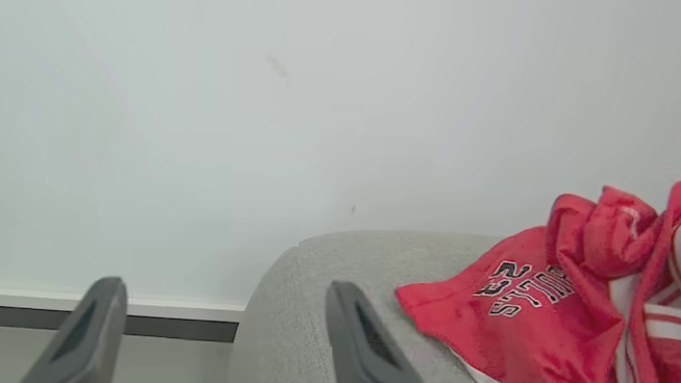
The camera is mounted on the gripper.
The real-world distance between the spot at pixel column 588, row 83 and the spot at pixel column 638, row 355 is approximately 53.5 centimetres.
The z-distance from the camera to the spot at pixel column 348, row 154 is 70.6 centimetres.
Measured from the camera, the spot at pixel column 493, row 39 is 68.3 centimetres away.
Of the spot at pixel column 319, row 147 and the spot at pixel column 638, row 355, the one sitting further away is the spot at pixel column 319, row 147.
